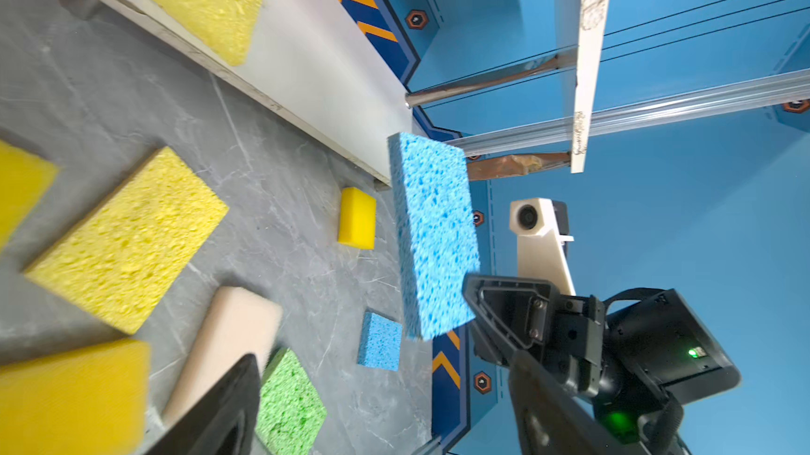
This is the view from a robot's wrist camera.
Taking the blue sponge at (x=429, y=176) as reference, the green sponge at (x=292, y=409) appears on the left side in the photo.
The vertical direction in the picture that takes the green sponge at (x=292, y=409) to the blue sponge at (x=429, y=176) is up.
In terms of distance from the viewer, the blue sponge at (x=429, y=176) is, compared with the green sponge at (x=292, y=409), closer.
